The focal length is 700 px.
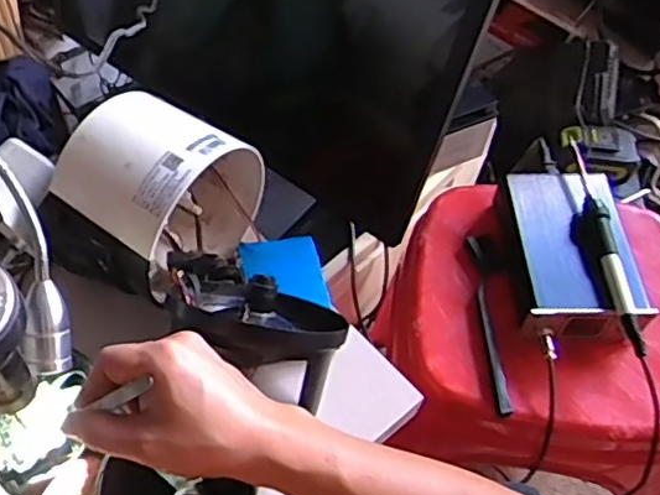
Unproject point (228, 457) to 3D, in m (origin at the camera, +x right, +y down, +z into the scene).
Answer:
(-0.057, 0.119, 0.389)

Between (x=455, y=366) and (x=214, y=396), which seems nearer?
(x=214, y=396)

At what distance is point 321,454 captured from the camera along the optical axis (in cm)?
40.0

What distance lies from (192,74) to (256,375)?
0.925m

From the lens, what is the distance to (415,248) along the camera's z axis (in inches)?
26.73

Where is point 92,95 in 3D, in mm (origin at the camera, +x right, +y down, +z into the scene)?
(-408, -260, 1188)

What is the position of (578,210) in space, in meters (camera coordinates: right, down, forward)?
(0.224, -0.032, 0.648)

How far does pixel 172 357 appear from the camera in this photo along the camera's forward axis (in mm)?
391

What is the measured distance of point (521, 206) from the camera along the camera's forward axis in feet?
2.107

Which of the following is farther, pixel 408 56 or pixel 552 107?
pixel 552 107

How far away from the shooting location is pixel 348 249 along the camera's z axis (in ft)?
2.662

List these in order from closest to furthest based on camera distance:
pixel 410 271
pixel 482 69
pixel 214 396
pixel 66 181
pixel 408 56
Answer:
pixel 214 396
pixel 66 181
pixel 410 271
pixel 408 56
pixel 482 69

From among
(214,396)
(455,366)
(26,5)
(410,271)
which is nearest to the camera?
(214,396)

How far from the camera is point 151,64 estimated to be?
4.053 ft

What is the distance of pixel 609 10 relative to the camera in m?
1.155

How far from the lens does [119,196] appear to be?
0.484m

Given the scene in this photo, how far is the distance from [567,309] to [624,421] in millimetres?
100

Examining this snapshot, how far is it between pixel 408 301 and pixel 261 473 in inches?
11.27

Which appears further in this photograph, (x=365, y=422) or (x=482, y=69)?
(x=482, y=69)

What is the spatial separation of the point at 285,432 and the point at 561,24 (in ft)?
3.092

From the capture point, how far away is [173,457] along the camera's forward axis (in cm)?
38.6

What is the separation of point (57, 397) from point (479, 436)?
13.84 inches

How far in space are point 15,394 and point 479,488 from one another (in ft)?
0.895
